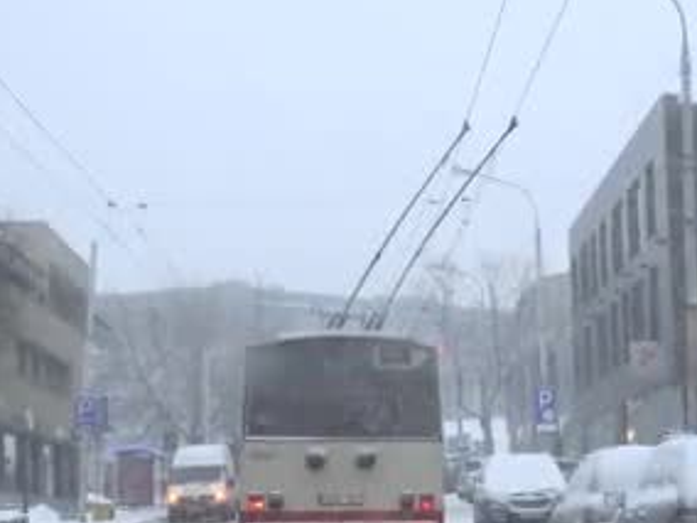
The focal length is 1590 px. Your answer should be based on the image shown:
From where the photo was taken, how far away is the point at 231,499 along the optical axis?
50.7 meters

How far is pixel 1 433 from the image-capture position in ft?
172

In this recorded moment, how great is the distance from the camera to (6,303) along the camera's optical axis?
27099 millimetres

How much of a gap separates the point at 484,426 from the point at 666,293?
29.0 metres

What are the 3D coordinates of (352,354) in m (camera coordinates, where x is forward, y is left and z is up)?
(20.76, -0.05, -1.22)

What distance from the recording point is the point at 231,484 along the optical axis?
51.1m

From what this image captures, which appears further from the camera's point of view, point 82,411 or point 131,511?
point 131,511

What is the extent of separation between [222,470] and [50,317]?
42.5 ft

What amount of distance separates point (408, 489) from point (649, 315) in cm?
3105

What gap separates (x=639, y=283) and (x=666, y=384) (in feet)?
17.9

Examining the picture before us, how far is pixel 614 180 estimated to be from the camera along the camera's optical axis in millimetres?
57656

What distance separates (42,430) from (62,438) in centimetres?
371

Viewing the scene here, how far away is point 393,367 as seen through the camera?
20.7 m

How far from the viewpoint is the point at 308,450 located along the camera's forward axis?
20234mm

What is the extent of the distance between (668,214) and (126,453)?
27.2 meters

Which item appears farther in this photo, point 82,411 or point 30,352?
point 30,352

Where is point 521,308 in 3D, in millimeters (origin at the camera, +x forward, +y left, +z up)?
(73304, -8000, -2155)

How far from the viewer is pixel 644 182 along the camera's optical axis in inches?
2007

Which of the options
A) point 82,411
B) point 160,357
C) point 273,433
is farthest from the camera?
point 160,357

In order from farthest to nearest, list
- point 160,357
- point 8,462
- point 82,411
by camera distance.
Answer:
1. point 160,357
2. point 8,462
3. point 82,411

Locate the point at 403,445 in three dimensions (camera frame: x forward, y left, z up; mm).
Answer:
(20382, -709, -2363)

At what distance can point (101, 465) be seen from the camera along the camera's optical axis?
65.8 metres

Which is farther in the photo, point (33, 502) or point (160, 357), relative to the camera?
point (160, 357)
